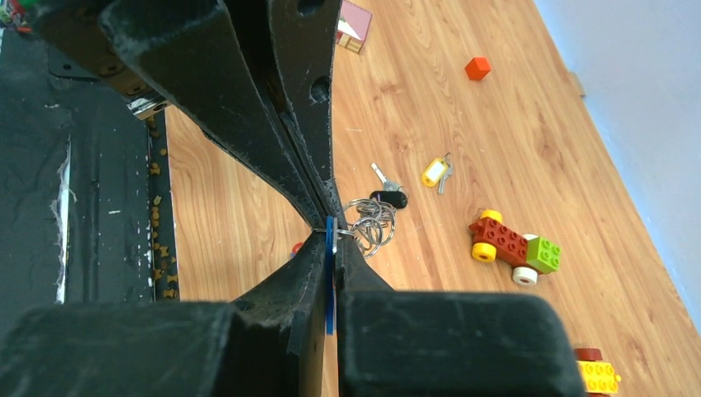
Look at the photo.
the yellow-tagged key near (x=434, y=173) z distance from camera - 18 inches.
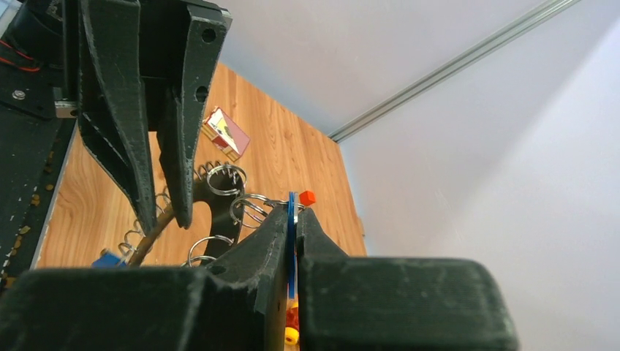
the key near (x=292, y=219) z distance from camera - 5 inches.
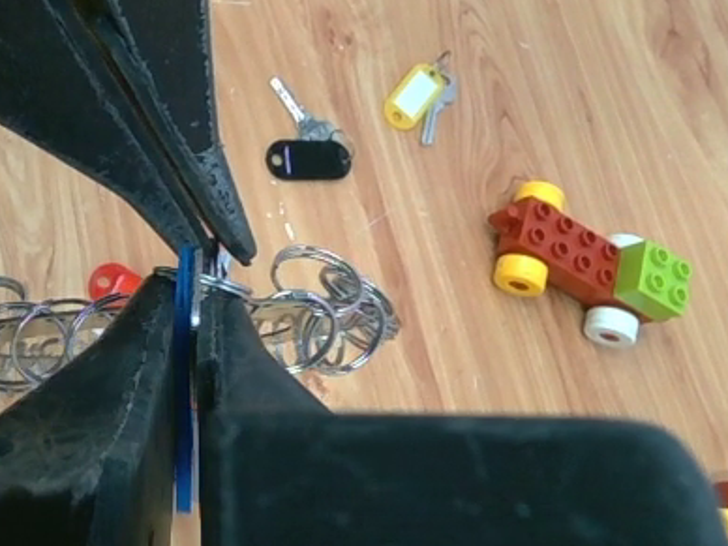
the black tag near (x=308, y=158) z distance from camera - 17 inches.
